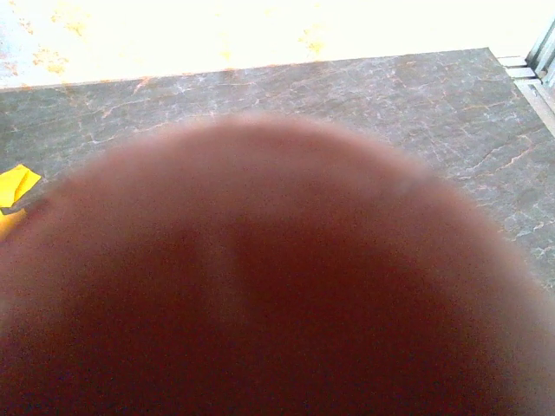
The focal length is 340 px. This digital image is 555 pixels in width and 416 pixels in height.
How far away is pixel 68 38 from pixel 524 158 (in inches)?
25.65

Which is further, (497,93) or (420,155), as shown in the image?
(497,93)

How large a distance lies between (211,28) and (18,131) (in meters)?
0.326

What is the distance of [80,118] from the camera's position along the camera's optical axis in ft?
1.660

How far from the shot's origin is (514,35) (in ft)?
1.682

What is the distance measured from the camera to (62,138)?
482 millimetres

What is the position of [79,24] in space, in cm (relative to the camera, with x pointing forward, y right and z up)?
(49.7, -29.8, 26.7)

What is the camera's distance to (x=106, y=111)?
51.1 centimetres

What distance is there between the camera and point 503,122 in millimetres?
426

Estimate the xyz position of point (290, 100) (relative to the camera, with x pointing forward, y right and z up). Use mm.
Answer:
(487, 14, 150)

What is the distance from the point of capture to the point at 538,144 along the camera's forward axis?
400mm

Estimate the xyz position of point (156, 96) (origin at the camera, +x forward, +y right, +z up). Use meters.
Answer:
(0.521, -0.192, 0.168)

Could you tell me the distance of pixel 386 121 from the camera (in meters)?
0.444

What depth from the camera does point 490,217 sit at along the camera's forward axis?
0.348 m

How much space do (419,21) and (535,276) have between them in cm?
38.6

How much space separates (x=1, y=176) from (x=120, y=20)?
0.273m

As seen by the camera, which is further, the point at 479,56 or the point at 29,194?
the point at 479,56

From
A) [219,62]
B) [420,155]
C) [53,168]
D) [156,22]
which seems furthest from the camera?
[219,62]

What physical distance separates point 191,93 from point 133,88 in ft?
0.334

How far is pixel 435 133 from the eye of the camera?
1.390ft

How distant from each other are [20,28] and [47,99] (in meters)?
0.102

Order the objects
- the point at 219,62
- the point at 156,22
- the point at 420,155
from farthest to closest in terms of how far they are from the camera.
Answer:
the point at 219,62 > the point at 156,22 > the point at 420,155

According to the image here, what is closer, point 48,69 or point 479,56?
point 479,56
